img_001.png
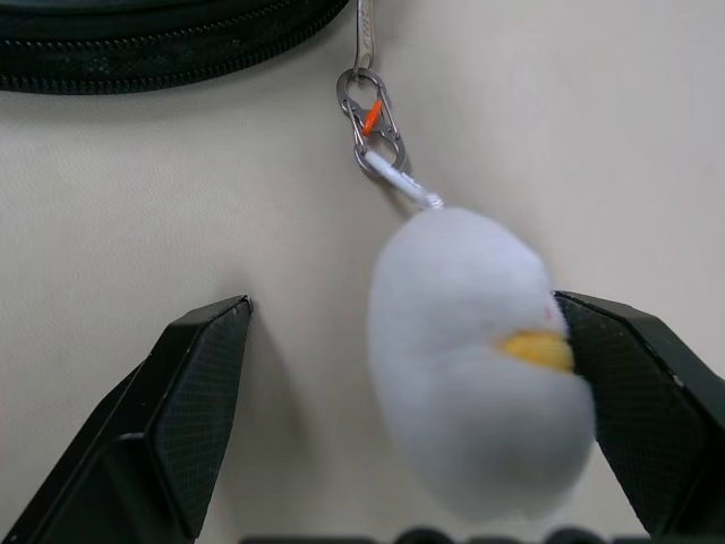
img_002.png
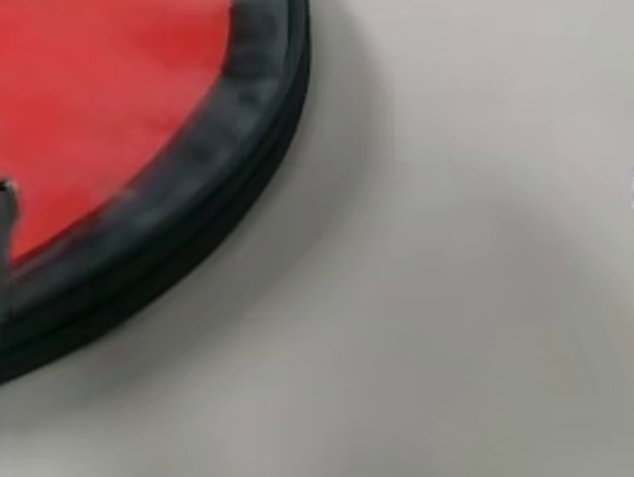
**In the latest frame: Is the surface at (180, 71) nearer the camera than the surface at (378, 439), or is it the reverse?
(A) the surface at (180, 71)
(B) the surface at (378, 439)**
B

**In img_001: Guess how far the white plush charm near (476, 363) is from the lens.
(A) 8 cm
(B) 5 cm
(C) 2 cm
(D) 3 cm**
A

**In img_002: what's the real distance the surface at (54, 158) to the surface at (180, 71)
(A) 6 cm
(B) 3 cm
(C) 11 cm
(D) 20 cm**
B

